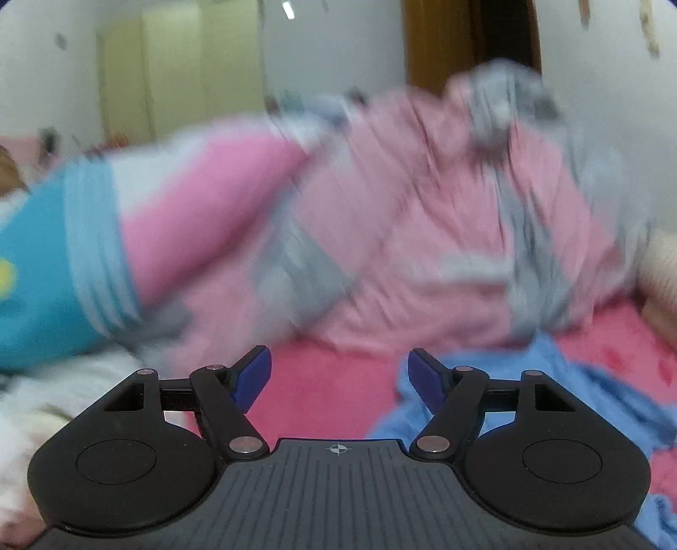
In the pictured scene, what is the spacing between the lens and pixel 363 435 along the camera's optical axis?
31.6cm

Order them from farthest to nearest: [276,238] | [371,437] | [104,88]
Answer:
[104,88] → [276,238] → [371,437]

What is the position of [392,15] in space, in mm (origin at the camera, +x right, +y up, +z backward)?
(396, 1990, -1744)

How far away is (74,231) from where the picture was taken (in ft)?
1.002

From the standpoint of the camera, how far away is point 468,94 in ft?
1.730

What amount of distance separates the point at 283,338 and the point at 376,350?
0.413 feet

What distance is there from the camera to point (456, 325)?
0.404 metres

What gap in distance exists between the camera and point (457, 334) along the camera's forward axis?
40.6cm

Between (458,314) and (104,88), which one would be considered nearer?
(458,314)

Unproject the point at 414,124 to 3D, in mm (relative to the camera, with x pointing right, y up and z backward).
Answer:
(134, 282, -515)

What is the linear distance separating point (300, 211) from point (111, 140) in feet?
6.089

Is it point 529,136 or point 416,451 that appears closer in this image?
point 416,451

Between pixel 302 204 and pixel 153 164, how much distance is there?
0.821 feet

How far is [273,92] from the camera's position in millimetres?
1909

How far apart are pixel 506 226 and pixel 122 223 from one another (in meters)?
0.558

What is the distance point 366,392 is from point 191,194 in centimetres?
34.7

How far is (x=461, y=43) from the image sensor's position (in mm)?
1815

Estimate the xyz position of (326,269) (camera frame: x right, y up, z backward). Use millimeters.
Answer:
(-19, 13, -430)

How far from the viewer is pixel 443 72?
73.47 inches

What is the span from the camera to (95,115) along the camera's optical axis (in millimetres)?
1302

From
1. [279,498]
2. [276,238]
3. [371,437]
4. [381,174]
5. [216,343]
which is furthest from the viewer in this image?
[381,174]

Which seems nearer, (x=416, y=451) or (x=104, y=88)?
(x=416, y=451)

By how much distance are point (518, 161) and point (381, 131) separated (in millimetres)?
256
